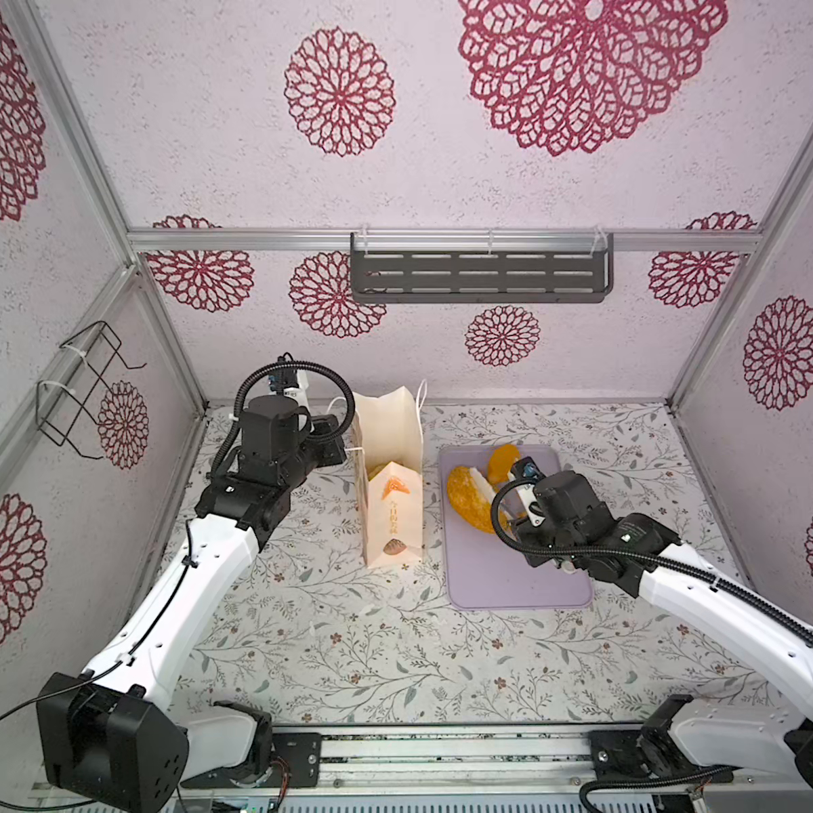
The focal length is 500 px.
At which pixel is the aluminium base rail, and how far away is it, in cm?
(506, 760), 76.7 cm
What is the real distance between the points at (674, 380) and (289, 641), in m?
1.063
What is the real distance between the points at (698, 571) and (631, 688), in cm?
42.0
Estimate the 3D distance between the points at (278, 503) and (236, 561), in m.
0.078
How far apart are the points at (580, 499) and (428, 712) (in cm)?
45.0
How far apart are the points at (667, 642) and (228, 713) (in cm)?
71.1
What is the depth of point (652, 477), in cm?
109.9
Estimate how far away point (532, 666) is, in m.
0.845
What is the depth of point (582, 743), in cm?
78.9
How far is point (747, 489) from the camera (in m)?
1.035
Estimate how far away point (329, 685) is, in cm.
82.8
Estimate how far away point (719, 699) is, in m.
0.815
